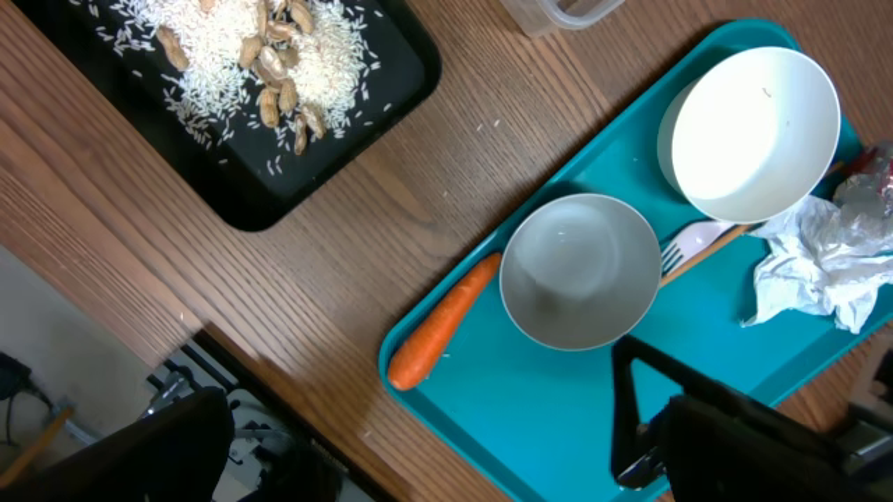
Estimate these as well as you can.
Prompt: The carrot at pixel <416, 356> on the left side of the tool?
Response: yes

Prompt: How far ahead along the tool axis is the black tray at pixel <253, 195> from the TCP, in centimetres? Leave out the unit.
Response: 25.6

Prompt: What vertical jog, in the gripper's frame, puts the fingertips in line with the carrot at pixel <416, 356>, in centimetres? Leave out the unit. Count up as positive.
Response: -16.0

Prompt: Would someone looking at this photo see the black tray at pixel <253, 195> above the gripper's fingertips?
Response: yes

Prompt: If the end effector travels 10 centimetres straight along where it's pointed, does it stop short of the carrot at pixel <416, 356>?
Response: yes

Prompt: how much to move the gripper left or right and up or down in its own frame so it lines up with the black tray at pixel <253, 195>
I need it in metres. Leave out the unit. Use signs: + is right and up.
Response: [-0.148, -0.040]

